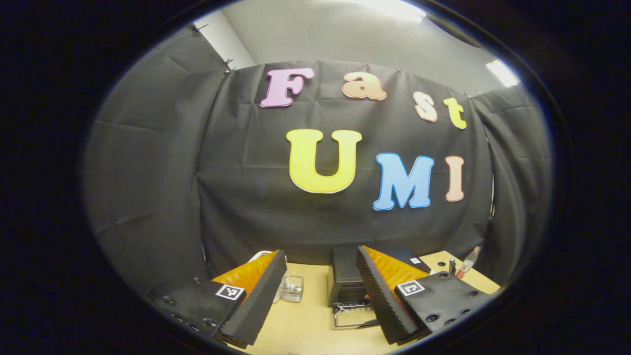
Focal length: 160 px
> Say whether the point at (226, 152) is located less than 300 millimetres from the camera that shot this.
No.
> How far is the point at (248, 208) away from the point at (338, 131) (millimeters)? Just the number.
626
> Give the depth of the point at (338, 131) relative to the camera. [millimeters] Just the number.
735
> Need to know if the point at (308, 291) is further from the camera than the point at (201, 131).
No.
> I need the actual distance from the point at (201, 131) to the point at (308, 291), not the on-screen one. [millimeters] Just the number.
1052
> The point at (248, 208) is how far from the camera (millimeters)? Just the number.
735
